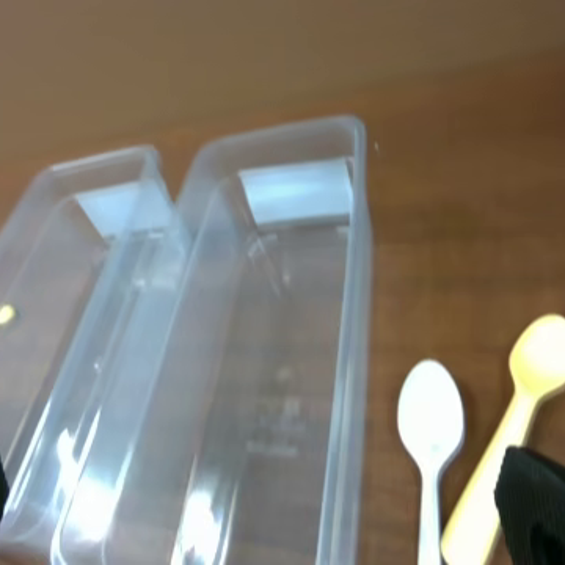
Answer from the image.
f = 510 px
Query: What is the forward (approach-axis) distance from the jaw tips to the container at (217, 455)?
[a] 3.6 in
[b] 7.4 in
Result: b
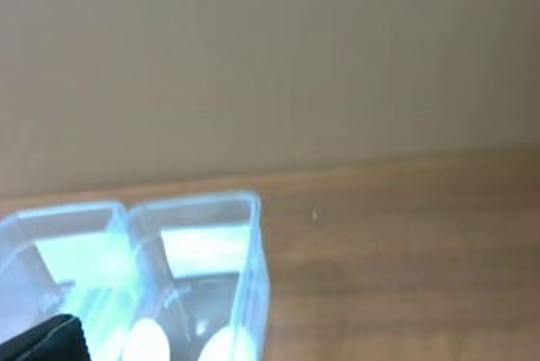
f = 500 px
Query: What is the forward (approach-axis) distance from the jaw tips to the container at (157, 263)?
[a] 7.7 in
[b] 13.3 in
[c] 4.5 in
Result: b
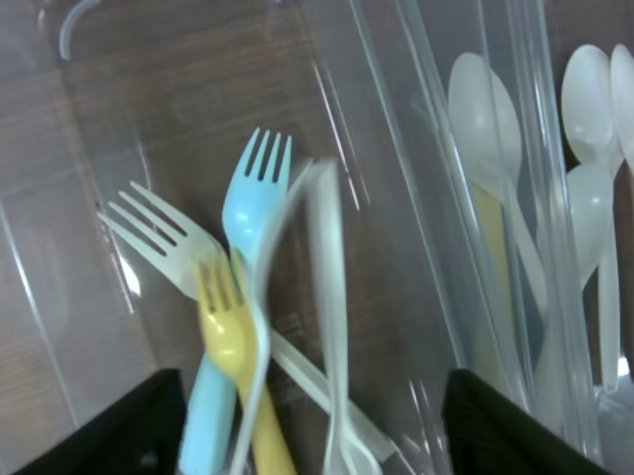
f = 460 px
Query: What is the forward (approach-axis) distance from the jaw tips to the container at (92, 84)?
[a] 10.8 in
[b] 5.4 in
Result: b
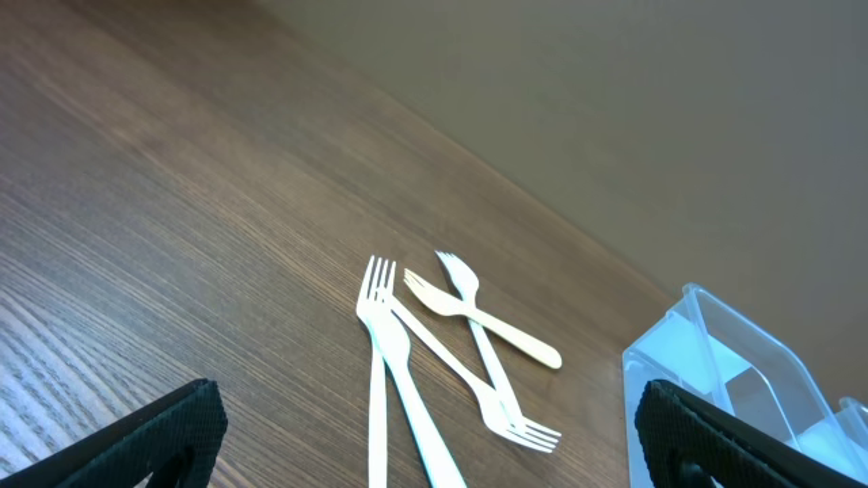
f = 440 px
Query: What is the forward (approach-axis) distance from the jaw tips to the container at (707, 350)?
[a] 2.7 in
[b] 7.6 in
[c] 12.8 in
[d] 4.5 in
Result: b
